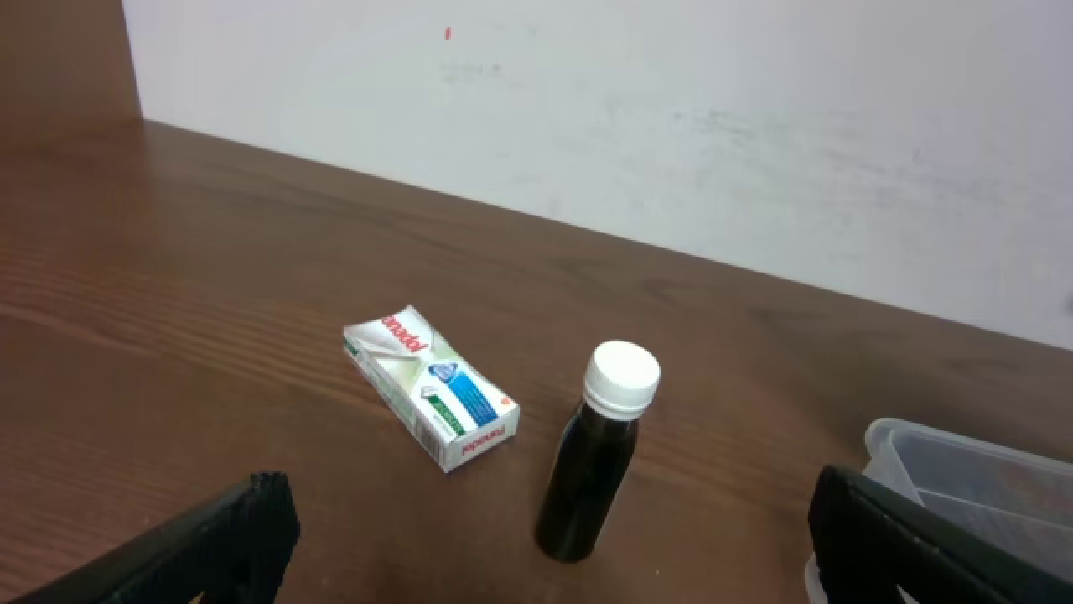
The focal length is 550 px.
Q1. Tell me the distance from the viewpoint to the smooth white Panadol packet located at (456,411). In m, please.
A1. I'd estimate 0.295 metres.

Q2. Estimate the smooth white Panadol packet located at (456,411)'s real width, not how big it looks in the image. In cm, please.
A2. That'd be about 4.9 centimetres.

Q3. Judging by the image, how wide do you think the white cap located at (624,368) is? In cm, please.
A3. I'd say 2.8 centimetres.

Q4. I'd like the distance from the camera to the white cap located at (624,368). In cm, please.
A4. About 22.2 centimetres from the camera.

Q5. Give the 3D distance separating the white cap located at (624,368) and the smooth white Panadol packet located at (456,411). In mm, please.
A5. 112 millimetres

